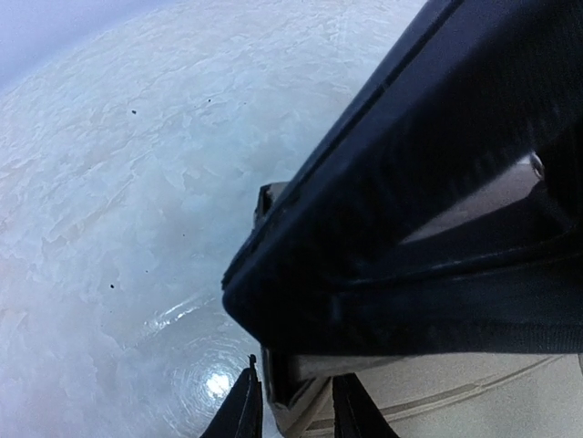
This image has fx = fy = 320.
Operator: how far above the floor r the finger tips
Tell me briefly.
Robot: To bring its tips level with the floor, the hand must descend 4.7 centimeters.
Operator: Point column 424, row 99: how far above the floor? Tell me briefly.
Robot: Relative to the floor, the height of point column 424, row 99 is 13.5 centimeters.
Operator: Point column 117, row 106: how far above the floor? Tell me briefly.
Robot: Measured up from the floor, point column 117, row 106 is at 0.0 centimeters.
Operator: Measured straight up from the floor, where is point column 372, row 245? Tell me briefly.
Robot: Relative to the floor, the height of point column 372, row 245 is 12.0 centimeters.
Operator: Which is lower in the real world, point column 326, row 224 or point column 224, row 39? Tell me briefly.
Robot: Of point column 326, row 224 and point column 224, row 39, point column 224, row 39 is lower.
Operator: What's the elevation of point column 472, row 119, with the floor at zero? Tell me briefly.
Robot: Measured up from the floor, point column 472, row 119 is at 13.5 centimeters.
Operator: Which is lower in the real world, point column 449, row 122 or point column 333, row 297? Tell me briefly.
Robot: The one that's lower is point column 333, row 297.
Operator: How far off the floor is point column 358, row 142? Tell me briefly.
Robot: Point column 358, row 142 is 12.9 centimeters above the floor.
